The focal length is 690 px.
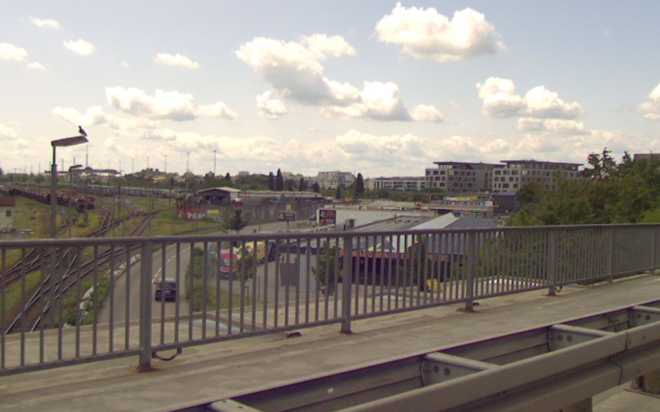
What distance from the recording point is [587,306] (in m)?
9.33

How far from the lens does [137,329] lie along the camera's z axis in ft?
143

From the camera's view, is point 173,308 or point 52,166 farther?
point 173,308

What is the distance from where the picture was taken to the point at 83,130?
15.3 meters

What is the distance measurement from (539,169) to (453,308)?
23.0 meters

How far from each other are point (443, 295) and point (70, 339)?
30.8m

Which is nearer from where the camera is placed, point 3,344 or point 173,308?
point 3,344

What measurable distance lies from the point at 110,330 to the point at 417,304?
38.7 meters

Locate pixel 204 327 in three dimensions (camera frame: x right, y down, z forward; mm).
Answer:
(-8513, 7854, 45451)

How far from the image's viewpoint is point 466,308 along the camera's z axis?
340 inches

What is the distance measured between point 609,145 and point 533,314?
2255 inches

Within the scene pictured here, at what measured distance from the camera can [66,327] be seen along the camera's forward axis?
139ft

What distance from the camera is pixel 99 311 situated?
4892 centimetres

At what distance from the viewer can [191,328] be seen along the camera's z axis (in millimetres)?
44858

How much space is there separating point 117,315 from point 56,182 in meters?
35.0

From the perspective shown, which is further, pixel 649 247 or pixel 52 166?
pixel 52 166

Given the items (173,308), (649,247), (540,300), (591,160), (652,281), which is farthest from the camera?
(591,160)

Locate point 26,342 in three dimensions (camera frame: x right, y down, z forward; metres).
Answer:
(-18.17, 7.90, 39.43)

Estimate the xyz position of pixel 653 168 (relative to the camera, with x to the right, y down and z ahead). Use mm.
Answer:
(28395, -3189, 64301)

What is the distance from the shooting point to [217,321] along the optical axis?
140ft

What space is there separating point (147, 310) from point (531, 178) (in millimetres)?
32026

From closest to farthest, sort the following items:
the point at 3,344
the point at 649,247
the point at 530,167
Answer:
1. the point at 649,247
2. the point at 530,167
3. the point at 3,344

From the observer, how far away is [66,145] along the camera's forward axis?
49.4 ft
